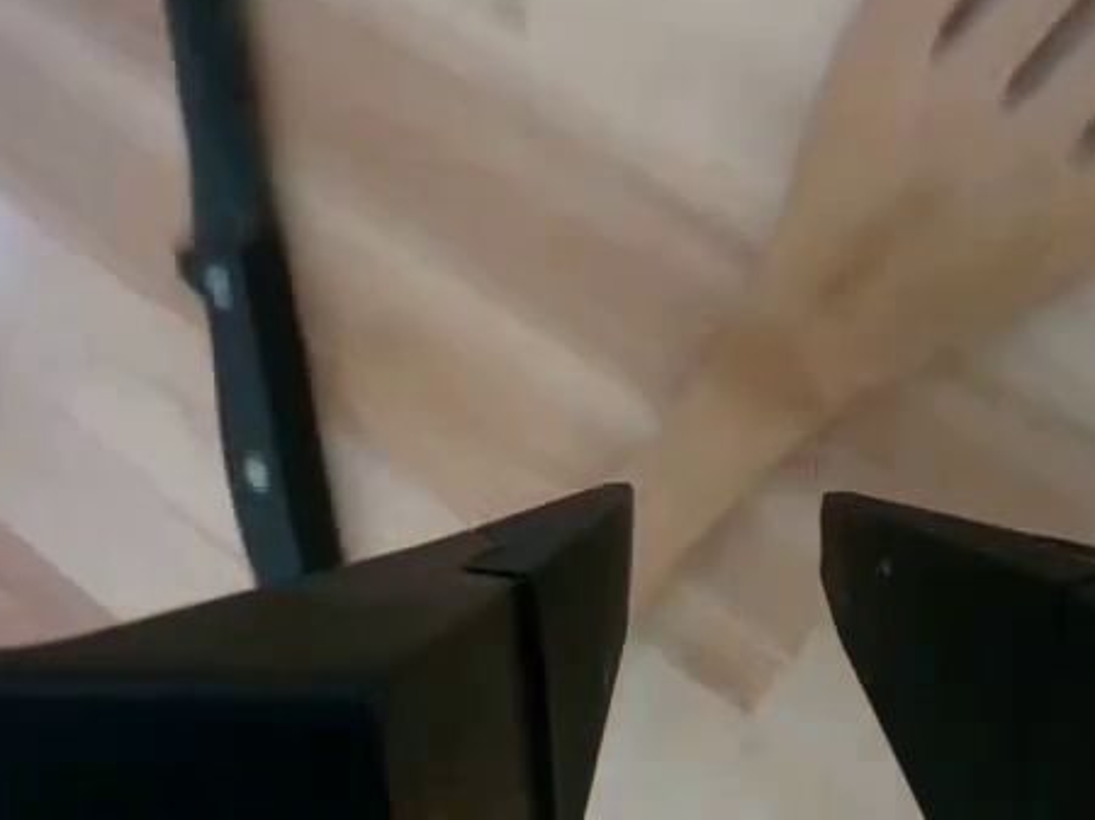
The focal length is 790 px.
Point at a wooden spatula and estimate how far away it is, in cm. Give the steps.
Pixel: (1069, 79)
Edge pixels: (852, 21), (1052, 296)
Span in pixels = sqrt((1052 - 852)**2 + (296 - 21)**2) = 340 px
Real span ~ 5.0 cm
Distance = focal length * real span / span in pixels = 790 * 5.0 / 340 = 11.6 cm
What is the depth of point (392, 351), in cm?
16.3
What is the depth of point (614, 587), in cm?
9.2
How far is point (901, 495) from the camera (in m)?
0.133
